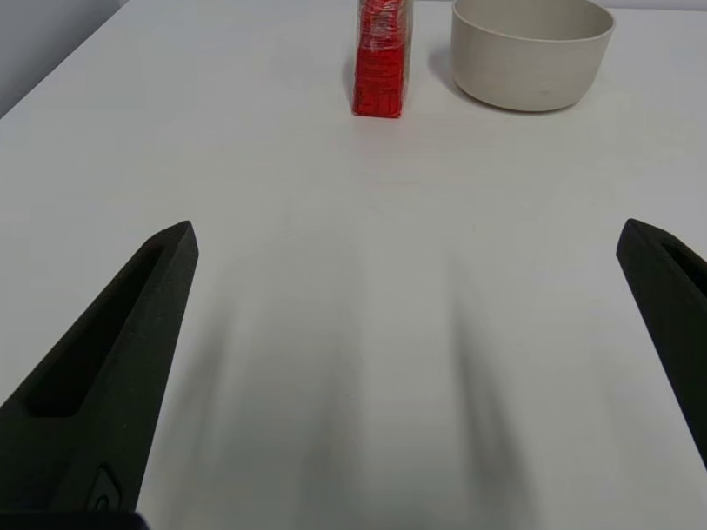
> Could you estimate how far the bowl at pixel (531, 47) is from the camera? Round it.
about 35 cm
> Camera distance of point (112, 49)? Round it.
about 48 cm
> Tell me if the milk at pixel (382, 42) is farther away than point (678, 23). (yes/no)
no
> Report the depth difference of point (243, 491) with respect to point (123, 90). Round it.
about -23 cm
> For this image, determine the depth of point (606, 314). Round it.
about 25 cm
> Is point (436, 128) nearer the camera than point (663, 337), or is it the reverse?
point (663, 337)
